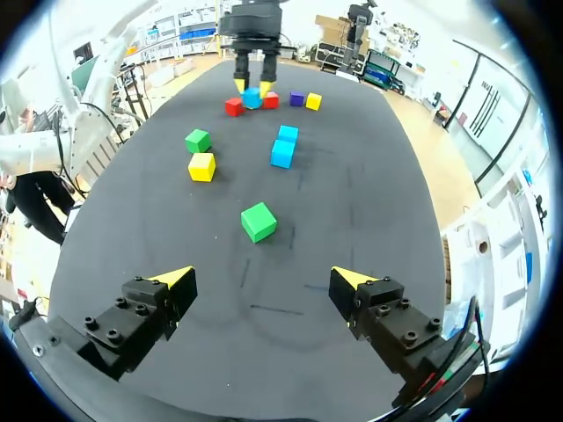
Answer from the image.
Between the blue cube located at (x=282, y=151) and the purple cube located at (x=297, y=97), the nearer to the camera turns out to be the blue cube.
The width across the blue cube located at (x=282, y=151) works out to 3.1 centimeters.
